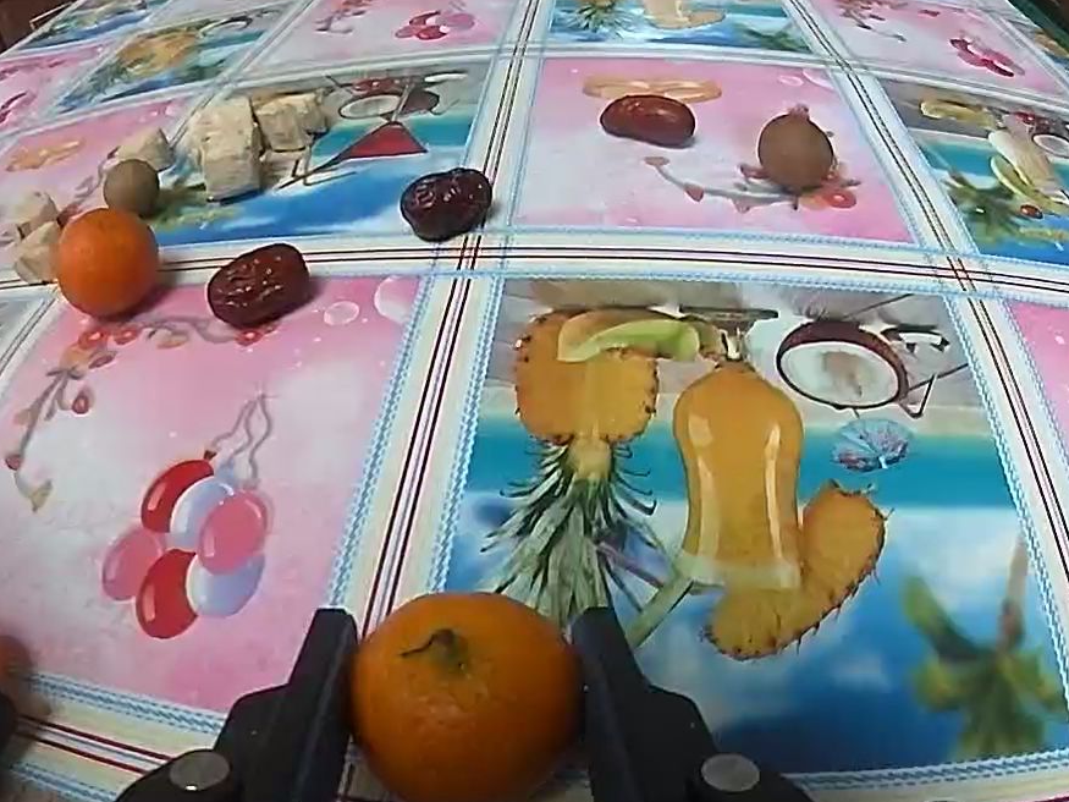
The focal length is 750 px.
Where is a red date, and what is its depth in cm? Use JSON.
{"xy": [260, 285], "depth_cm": 18.9}
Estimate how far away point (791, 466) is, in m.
0.145
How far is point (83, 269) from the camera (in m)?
0.194
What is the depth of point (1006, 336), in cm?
15.8
